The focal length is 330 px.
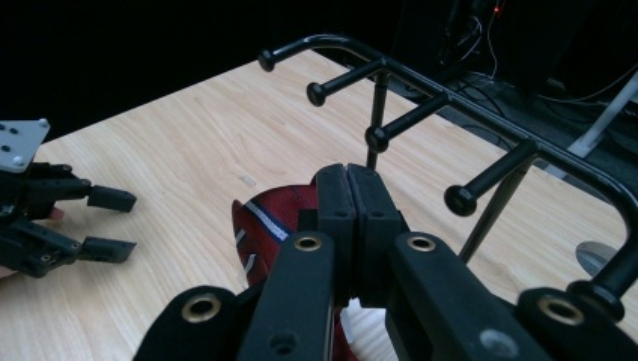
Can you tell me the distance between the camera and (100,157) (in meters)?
0.41

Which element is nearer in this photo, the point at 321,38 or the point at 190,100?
the point at 321,38

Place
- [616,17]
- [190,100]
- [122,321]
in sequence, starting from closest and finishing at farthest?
[122,321], [190,100], [616,17]

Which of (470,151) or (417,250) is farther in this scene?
(470,151)

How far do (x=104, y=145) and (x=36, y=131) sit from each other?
0.18 m

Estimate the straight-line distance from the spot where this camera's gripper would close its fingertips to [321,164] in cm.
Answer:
28.7

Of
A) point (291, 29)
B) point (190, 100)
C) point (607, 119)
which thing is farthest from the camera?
point (607, 119)

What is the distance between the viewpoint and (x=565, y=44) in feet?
3.84

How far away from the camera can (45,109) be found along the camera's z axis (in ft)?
2.30

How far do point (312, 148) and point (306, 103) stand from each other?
0.10 metres

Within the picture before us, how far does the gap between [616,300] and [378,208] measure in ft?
0.21

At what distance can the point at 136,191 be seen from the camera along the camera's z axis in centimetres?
36.7

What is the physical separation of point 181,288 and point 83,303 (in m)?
0.08

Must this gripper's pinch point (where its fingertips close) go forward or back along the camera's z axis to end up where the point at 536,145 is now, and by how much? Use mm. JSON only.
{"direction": "forward", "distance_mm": 22}

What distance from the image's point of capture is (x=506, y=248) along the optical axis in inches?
12.58

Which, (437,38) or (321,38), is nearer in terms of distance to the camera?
(321,38)

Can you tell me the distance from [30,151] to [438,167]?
0.39 meters

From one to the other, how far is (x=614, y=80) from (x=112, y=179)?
1.89 m

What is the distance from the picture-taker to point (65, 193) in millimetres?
303

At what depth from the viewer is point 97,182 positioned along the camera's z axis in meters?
0.38

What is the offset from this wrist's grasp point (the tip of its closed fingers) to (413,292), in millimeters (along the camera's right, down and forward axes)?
(9, 15, -50)

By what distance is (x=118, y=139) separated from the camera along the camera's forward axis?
0.43 metres

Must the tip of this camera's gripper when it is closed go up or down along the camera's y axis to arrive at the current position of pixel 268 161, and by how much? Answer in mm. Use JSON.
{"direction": "up", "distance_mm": 29}

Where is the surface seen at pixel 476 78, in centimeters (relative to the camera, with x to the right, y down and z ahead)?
(84.1, -54.0, 173.4)

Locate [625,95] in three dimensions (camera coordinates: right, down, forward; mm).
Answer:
(1112, -307, 1179)

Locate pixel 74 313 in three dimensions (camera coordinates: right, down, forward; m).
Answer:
(-0.206, 0.113, 0.274)

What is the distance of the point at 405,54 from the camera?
4.910ft
